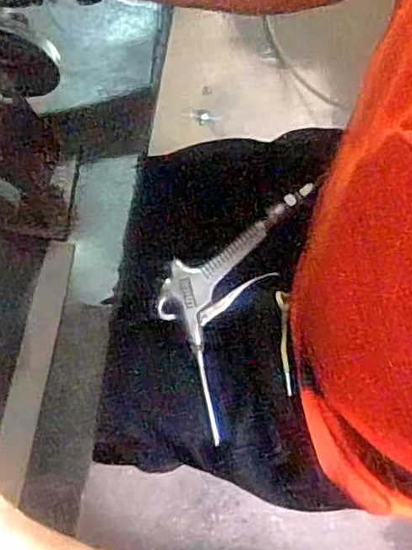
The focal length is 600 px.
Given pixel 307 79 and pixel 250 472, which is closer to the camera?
pixel 250 472

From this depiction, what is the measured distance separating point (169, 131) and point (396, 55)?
3.056 ft

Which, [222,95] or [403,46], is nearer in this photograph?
[403,46]

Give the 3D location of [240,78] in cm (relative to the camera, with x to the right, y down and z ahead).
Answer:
(6.9, -39.7, 121.3)

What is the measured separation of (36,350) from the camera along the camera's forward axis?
446 mm

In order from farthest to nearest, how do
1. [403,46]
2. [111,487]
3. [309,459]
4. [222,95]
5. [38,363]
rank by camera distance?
[222,95] → [111,487] → [309,459] → [38,363] → [403,46]

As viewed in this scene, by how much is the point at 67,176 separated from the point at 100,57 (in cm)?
12.0

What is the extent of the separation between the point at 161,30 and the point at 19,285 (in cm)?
26.2

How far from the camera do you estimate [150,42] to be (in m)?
0.532

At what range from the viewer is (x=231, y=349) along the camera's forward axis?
564mm

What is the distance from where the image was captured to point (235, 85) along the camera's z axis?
121.4 centimetres

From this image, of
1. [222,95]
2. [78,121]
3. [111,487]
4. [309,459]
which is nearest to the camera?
[78,121]

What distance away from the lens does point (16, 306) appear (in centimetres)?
45.1

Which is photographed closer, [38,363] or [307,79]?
[38,363]

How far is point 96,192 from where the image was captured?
1.585ft

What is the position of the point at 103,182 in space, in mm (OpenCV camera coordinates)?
(-83, -75, 486)

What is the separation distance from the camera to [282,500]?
571 millimetres

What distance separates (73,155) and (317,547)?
2.512 feet

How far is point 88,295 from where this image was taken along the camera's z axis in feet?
1.508

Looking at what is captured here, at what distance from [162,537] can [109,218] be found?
0.684m

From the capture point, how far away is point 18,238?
459mm

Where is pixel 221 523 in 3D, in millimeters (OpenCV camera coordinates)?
(25, 404, 980)

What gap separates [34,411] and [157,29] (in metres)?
0.345
